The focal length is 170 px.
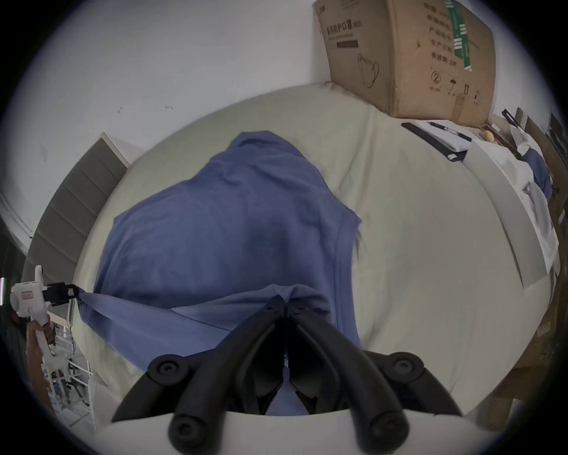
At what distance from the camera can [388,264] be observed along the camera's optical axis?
15.6cm

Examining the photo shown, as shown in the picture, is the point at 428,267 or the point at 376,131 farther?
the point at 376,131

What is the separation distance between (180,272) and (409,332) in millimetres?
287

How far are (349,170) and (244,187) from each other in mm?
163

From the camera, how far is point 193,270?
203 millimetres

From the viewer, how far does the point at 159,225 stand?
0.894ft

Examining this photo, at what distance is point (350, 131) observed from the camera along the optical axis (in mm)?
304

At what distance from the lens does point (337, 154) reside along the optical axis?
0.877 ft

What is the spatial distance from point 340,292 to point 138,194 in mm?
635

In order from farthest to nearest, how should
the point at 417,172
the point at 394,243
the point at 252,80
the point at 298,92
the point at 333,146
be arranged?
the point at 252,80
the point at 298,92
the point at 333,146
the point at 417,172
the point at 394,243

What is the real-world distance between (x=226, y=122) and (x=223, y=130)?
8.3 cm

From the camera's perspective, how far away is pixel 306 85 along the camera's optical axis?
0.654 meters

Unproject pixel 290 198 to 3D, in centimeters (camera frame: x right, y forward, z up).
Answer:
(0.8, 21.7, 3.9)

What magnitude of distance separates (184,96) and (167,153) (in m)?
0.446

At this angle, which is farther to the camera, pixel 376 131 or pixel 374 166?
pixel 376 131

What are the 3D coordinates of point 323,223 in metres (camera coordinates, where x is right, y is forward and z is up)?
(0.044, 0.183, 0.005)

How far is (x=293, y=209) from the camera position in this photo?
0.208 metres

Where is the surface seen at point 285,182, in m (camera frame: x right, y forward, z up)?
(0.002, 0.226, 0.063)

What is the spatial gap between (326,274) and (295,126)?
1.177ft

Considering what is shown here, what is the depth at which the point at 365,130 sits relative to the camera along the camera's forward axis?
0.297 metres

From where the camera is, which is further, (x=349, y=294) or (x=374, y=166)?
(x=374, y=166)

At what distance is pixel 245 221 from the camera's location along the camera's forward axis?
22.0cm

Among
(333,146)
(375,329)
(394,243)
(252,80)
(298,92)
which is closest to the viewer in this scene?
(375,329)
